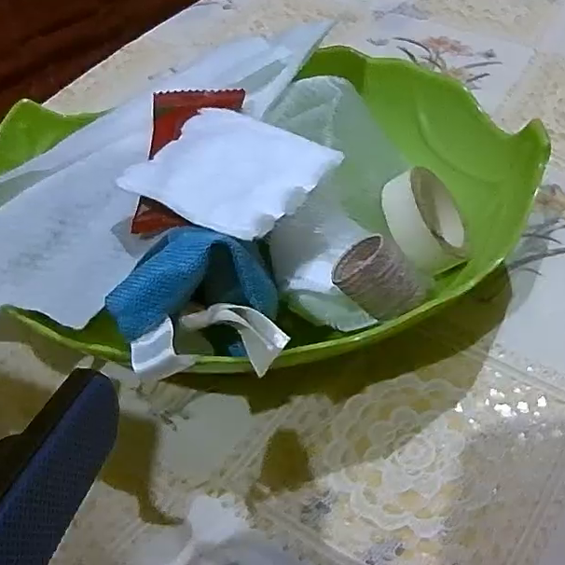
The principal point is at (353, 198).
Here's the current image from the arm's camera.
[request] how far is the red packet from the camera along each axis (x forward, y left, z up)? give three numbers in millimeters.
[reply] 205, 66, 32
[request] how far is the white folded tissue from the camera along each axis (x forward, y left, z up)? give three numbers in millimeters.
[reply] 170, 36, 10
